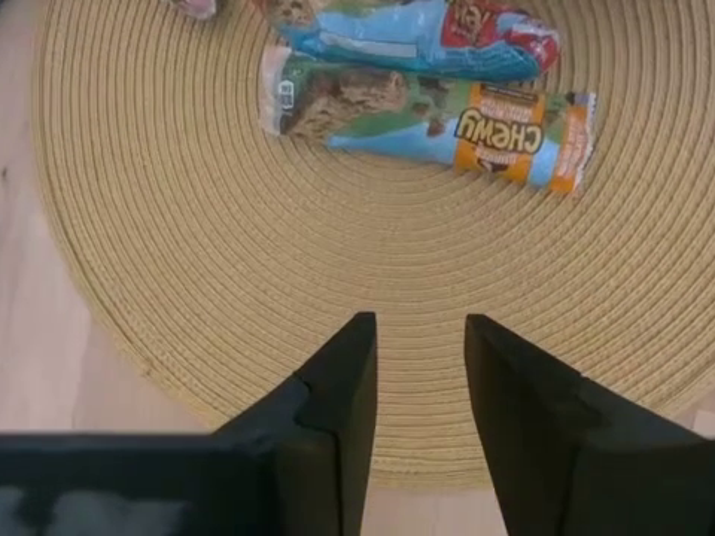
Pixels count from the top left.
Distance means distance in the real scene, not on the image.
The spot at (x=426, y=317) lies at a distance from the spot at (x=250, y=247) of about 0.082 meters.
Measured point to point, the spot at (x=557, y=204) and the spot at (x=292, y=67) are 0.120 meters apart.
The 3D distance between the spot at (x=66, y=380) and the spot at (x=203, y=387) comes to 0.070 meters.
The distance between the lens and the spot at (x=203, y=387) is 0.217 meters.
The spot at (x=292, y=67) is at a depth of 0.190 meters.
